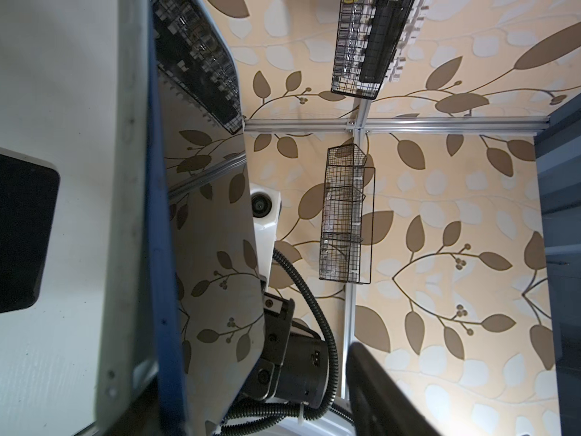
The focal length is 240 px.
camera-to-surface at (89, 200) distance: 31.4 centimetres
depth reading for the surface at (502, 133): 82.0 centimetres
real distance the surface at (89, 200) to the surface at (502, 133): 109.7 centimetres
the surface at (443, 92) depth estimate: 71.5 centimetres
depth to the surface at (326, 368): 22.7 centimetres
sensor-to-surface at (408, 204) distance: 81.0 centimetres
